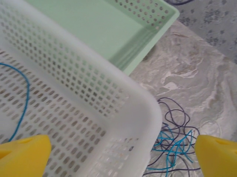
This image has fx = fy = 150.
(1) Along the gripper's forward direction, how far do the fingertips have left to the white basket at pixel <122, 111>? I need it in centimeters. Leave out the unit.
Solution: 10.6
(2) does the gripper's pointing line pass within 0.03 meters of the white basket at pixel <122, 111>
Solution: Nope
